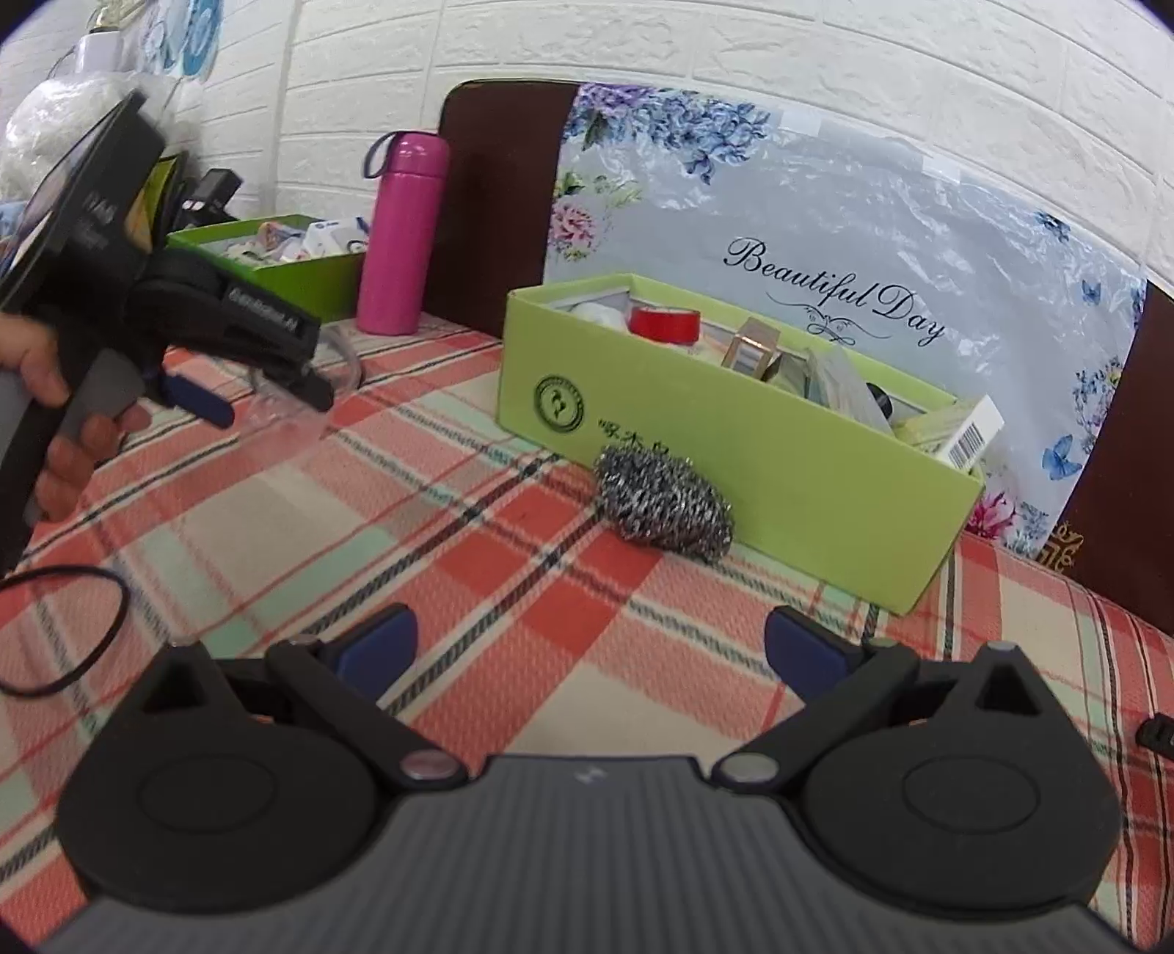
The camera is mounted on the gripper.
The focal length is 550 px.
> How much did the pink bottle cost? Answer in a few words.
Can't tell from the photo.
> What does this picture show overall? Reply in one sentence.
A gripper's view of a table with a plaid cloth, holding a metal scourer, a long green box full of small items and a pink bottle, while a hand holds another gripper device on the left.
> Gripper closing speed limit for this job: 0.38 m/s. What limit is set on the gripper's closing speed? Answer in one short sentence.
The closing speed limit is 0.38 m/s.
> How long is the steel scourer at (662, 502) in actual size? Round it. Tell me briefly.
close to 3 in
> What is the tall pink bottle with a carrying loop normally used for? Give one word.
Drinking
